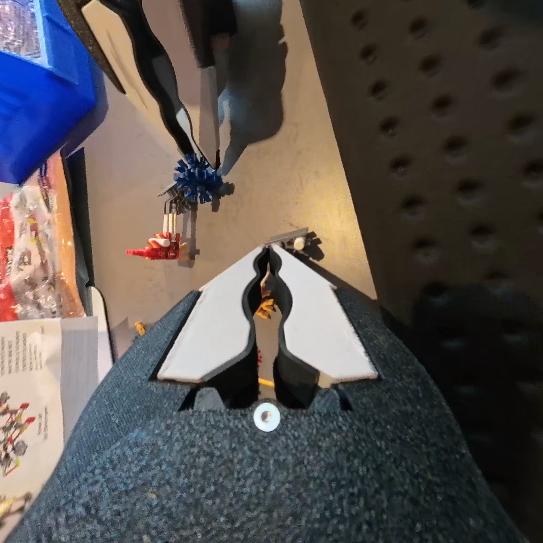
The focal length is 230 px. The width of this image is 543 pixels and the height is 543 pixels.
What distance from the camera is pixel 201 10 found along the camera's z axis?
12.0 cm

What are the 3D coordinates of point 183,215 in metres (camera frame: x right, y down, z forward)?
(-0.085, -0.055, 0.221)

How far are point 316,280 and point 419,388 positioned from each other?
0.172 feet

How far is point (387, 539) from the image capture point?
0.04 metres

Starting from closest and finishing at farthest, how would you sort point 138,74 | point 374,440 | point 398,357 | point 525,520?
point 374,440, point 398,357, point 525,520, point 138,74

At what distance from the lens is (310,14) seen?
0.475ft

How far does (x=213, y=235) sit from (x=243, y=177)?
5.7 cm

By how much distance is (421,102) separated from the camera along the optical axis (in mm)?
114

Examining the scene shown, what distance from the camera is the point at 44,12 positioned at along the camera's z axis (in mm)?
233

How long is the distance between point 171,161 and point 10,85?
187mm

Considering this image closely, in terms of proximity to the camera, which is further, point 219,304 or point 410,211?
point 410,211

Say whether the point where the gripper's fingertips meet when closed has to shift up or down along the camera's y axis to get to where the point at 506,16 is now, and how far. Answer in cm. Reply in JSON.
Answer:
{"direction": "up", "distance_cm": 9.8}

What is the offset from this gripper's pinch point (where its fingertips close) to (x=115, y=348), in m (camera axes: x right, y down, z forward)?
(-0.190, 0.109, 0.126)

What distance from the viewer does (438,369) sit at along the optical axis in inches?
4.43

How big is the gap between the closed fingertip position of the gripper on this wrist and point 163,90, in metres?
0.14

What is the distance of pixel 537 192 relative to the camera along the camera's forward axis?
0.321 ft

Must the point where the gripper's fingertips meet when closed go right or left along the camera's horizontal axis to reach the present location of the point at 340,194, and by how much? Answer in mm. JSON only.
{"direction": "right", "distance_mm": 46}

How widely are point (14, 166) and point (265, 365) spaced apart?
0.49m

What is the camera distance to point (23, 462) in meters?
0.15

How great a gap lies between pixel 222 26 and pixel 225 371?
19.6 centimetres

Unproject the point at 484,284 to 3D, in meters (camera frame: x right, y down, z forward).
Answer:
(0.097, 0.006, 0.105)

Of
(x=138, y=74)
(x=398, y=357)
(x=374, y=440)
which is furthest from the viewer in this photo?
(x=138, y=74)

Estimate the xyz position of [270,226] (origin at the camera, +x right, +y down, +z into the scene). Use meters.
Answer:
(-0.001, -0.035, 0.179)

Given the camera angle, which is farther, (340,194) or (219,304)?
(340,194)

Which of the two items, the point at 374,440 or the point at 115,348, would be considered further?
the point at 115,348

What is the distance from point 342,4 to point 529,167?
13.3 cm

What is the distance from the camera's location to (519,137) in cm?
10.0
